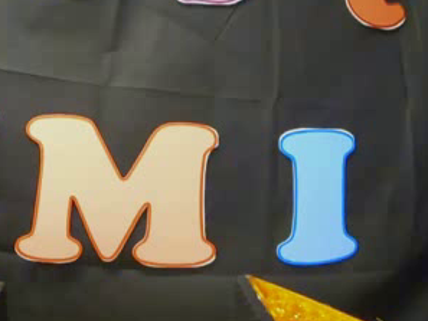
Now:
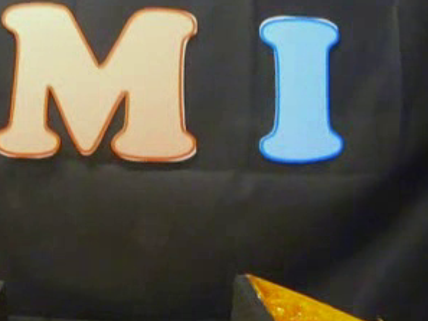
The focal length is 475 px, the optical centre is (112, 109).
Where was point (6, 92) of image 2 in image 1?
[29, 200]
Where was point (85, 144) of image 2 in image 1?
[107, 252]
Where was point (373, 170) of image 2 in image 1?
[385, 266]
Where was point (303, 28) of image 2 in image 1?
[321, 138]
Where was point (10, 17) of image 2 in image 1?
[35, 128]
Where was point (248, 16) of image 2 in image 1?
[268, 128]
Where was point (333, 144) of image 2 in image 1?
[348, 246]
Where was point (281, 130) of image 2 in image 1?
[298, 236]
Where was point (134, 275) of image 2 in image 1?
out of view
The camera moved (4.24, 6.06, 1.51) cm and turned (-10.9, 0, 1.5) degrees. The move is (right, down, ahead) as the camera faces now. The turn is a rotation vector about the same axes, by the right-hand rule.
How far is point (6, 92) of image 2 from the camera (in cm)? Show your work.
Same point in image 1: (29, 200)
Lens distortion: too large to triangulate
Depth by eye ≈ 80.5 cm
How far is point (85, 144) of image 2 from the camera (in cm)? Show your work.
Same point in image 1: (107, 252)
Lens distortion: too large to triangulate
Depth by eye ≈ 80.4 cm
